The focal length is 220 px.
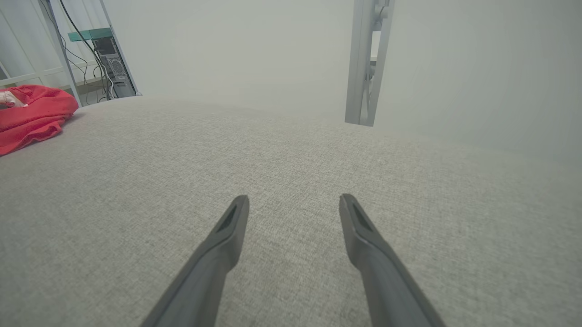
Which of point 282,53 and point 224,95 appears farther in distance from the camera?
point 224,95

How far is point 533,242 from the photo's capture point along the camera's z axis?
110 millimetres

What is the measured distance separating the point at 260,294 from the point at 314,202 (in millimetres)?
64

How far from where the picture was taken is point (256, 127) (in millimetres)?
257

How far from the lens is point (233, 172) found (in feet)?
0.57

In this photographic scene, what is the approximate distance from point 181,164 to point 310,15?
1.527 ft

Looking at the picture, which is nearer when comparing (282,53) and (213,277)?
(213,277)

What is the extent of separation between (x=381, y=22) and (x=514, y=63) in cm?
23.9

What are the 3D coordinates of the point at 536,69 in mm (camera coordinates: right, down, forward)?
(399, -183, 341)

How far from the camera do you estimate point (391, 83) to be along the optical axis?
477 mm

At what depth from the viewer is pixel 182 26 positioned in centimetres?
66.8

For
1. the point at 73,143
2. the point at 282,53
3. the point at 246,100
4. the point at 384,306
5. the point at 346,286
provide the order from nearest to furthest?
the point at 384,306 → the point at 346,286 → the point at 73,143 → the point at 282,53 → the point at 246,100

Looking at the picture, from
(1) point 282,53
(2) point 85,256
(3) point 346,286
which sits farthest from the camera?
(1) point 282,53

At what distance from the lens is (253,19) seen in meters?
0.54

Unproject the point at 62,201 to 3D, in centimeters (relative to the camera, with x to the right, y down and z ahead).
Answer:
(-16.6, 1.5, 15.7)

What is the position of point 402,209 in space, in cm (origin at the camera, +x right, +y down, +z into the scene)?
(6.6, 1.7, 13.3)

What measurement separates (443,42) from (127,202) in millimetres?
527

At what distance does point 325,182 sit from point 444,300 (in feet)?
0.30

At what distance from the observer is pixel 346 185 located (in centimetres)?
15.5

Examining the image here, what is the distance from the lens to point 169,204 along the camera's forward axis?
14.8 centimetres

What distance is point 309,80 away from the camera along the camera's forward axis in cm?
55.5

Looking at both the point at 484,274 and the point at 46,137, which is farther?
the point at 46,137

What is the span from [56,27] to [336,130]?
201.2cm
